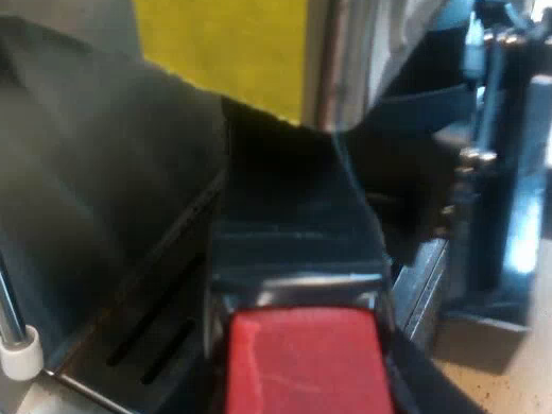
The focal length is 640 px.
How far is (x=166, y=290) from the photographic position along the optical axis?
27.9cm

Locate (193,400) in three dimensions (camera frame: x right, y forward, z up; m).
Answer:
(-0.011, 0.087, -0.026)

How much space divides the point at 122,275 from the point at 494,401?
0.186m

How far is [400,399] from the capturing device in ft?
0.283

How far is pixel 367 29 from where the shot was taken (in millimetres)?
75

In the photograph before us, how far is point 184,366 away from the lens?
0.097m

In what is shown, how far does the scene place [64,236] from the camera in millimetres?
229

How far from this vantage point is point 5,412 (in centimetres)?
23.4

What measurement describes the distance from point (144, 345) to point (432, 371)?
0.183m

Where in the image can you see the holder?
(502,195)

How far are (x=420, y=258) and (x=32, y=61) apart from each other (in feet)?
0.622

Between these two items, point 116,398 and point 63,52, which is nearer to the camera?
point 63,52

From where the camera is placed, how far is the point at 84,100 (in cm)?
21.3

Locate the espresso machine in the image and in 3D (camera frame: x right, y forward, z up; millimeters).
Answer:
[83,142], at (-66, 220, 22)

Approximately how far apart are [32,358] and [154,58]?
161 millimetres

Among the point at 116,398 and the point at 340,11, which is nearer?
the point at 340,11

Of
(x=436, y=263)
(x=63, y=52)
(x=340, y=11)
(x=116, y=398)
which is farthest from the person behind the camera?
(x=436, y=263)

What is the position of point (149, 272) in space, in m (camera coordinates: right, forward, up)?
(-0.057, 0.286, -0.029)

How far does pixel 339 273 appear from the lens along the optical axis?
9.5 centimetres
